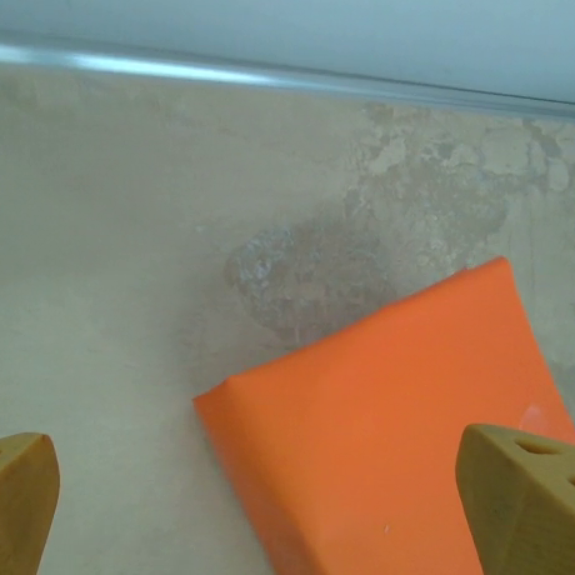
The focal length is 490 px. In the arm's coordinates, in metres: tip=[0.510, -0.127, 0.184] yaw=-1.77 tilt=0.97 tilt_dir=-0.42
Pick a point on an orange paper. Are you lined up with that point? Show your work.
Orange paper: at (335, 436)
Spot straight below the gripper: (144, 492)
Gap right in the image ~ 0.064 m
Gap up in the image ~ 0.019 m
Image right, in the arm's axes = (cos(yaw), sin(yaw)) = (cos(-1.77), sin(-1.77)) = (-0.198, -0.980)
Image up, in the arm's axes = (-sin(yaw), cos(yaw)) = (0.980, -0.198)
Move = gap right * image right + gap up * image up = 0.064 * (-0.198, -0.980) + 0.019 * (0.980, -0.198) = (0.006, -0.066) m
Target = tip + move = (0.510, -0.127) + (0.006, -0.066) = (0.516, -0.193) m
Length of the move = sqrt(0.006**2 + (-0.066)**2) = 0.066 m
Lined up (within 0.02 m)? 0.066 >= 0.02, so no
